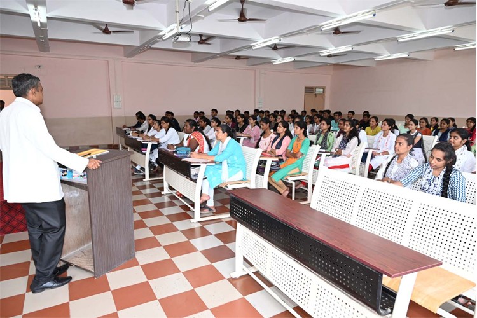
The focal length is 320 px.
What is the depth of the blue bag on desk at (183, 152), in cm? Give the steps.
Opposite edges: (175, 149), (191, 152)
Physical size ≈ 21.7 cm
Apparent size = √((191 − 175)² + (152 − 149)²) = 16 px
Distance from the camera = focal length × physical size / apparent size = 320 × 21.7 / 16 = 434.0 cm
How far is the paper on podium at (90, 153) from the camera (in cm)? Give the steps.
Opposite edges: (76, 153), (109, 150)
Physical size ≈ 27.2 cm
Apparent size = √((109 − 76)² + (153 − 150)²) = 33 px
Distance from the camera = focal length × physical size / apparent size = 320 × 27.2 / 33 = 263.8 cm
